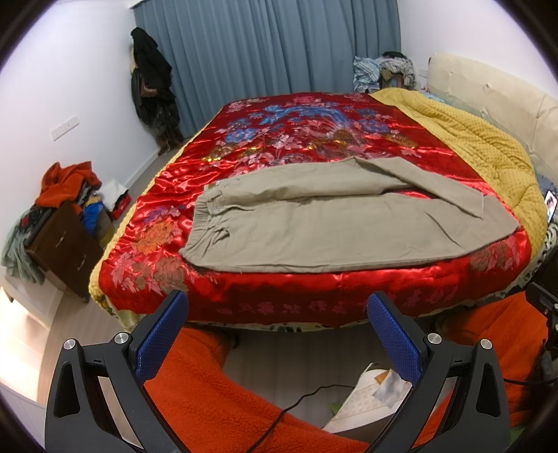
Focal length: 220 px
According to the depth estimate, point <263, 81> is 80.5 inches from the camera.
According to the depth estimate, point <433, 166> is 22.9 inches from the camera.
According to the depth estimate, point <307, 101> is 52.2 inches from the camera.
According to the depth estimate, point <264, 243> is 16.3 inches from the camera.
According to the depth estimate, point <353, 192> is 19.7 inches from the camera.
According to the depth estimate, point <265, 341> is 28.2 inches from the camera.
